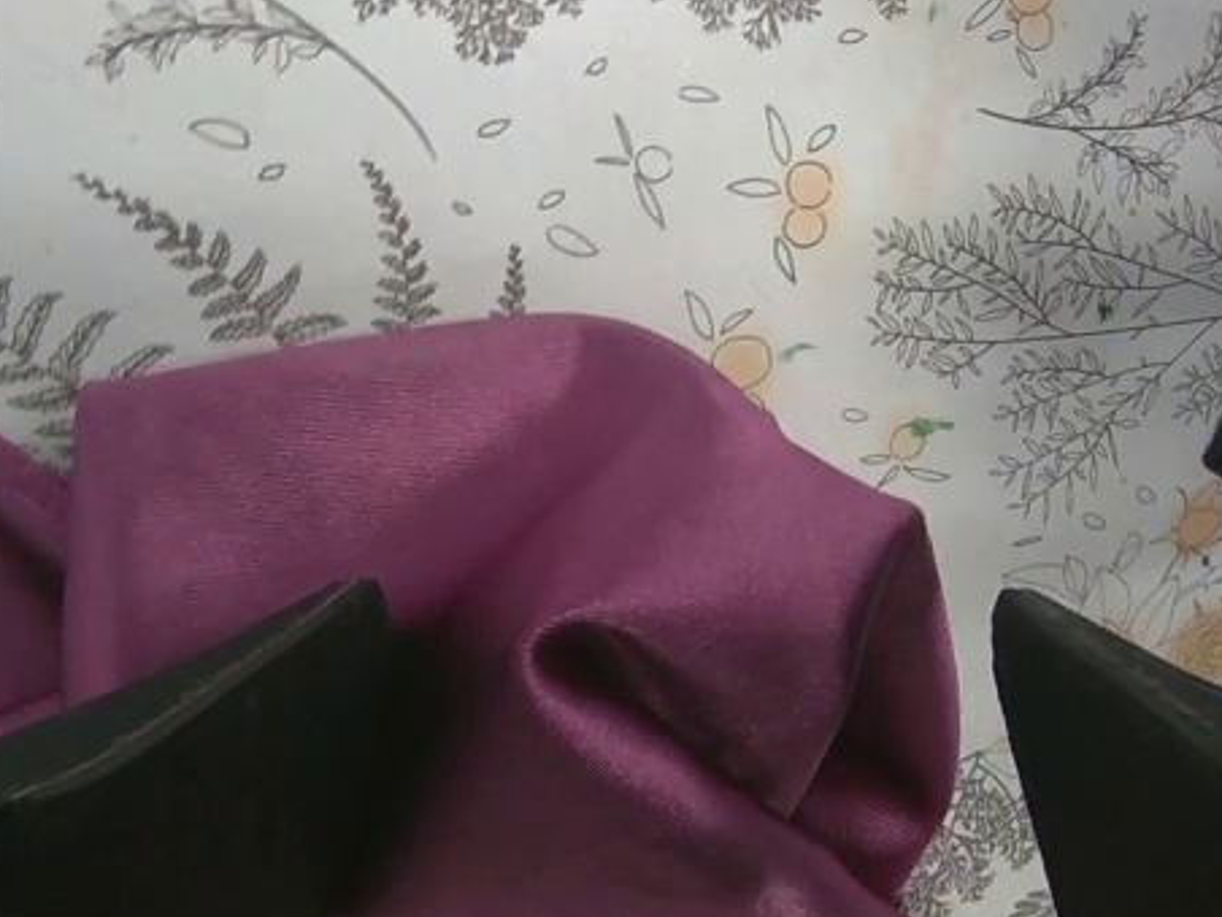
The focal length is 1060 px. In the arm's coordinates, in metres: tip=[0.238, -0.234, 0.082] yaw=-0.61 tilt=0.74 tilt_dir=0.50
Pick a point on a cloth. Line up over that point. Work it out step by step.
Cloth: at (755, 720)
Where the gripper would land: (685, 614)
Gap right in the image ≈ 0.004 m
Gap up in the image ≈ -0.011 m
Image right, in the arm's axes = (cos(yaw), sin(yaw)) = (cos(-0.61), sin(-0.61)) = (0.820, -0.573)
Image up, in the arm's axes = (-sin(yaw), cos(yaw)) = (0.573, 0.820)
Move = gap right · image right + gap up · image up = 0.004 · (0.820, -0.573) + (-0.011) · (0.573, 0.820) = (-0.003, -0.011) m
Goal = tip + move = (0.238, -0.234) + (-0.003, -0.011) = (0.235, -0.245) m
Distance to move = √((-0.003)² + (-0.011)²) = 0.011 m
Already lined up (within 0.02 m)? 0.011 < 0.02, so yes
